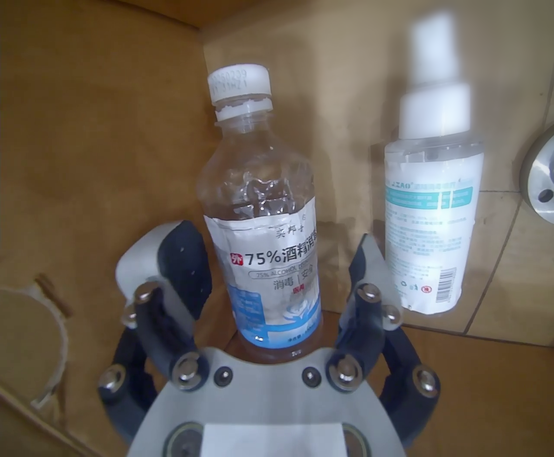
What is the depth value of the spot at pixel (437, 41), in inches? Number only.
3.5
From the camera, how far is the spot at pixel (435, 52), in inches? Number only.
3.6
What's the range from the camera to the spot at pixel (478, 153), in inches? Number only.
3.8
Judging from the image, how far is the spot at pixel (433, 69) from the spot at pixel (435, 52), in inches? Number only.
0.3
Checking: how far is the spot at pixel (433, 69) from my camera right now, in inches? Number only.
3.7
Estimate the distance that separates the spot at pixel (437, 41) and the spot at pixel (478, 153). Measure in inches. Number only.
2.3
